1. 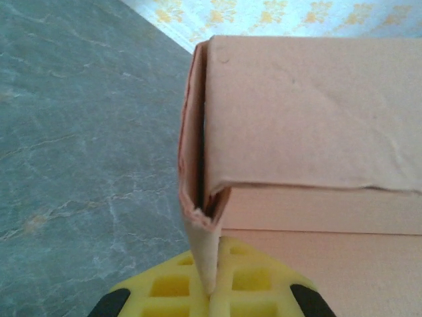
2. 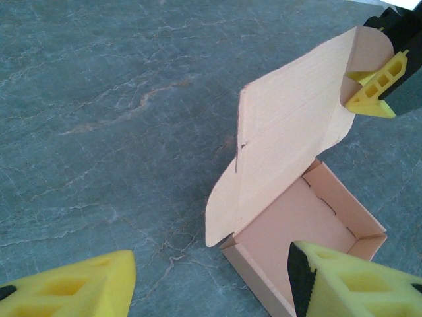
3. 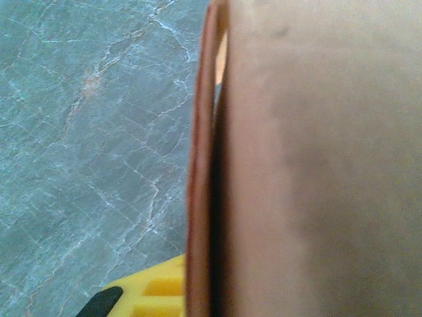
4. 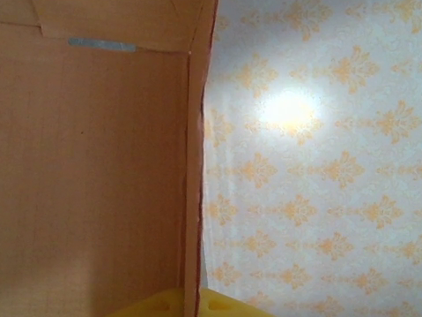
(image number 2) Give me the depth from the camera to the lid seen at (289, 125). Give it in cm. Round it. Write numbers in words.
twenty centimetres
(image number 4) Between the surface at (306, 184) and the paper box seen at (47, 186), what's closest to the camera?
the paper box seen at (47, 186)
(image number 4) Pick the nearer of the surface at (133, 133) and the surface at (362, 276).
the surface at (133, 133)
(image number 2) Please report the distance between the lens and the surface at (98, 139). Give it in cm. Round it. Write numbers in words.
twenty-seven centimetres
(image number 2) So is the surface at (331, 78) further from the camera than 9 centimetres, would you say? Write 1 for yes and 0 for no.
1
